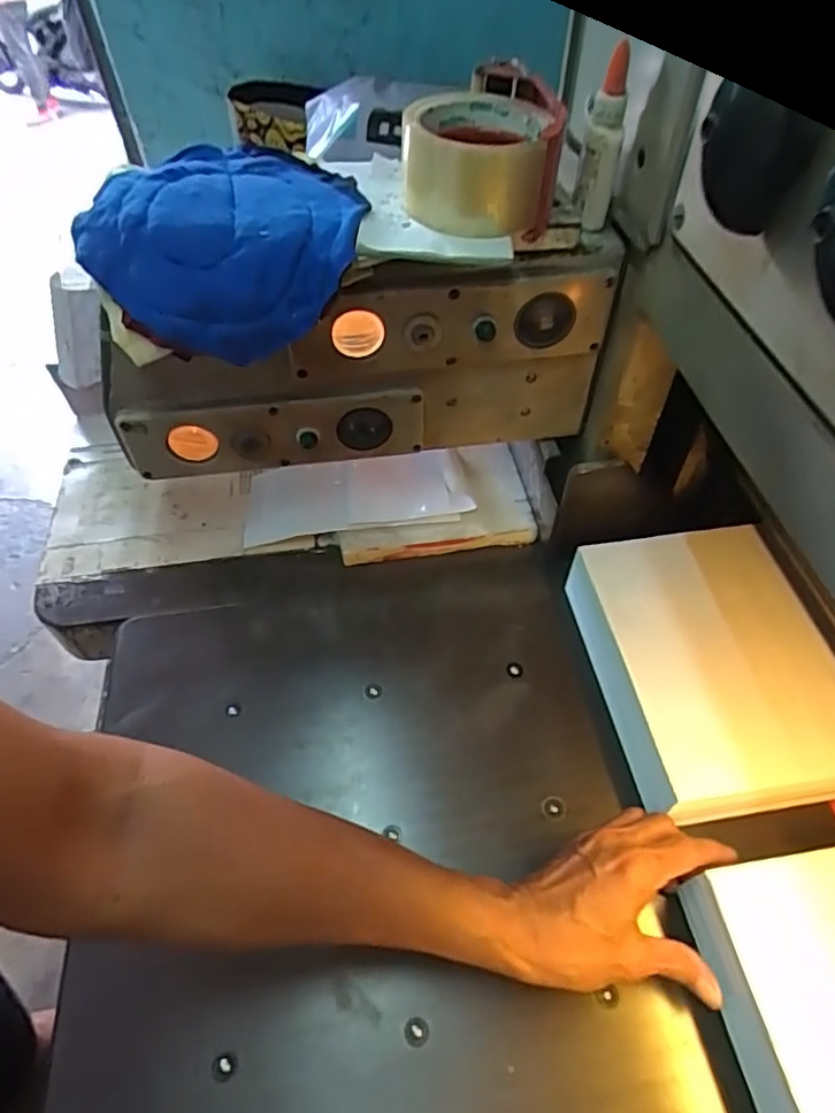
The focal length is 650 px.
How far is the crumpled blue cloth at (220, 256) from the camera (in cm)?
41.7
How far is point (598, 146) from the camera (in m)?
0.404
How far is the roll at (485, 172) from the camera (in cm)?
40.6
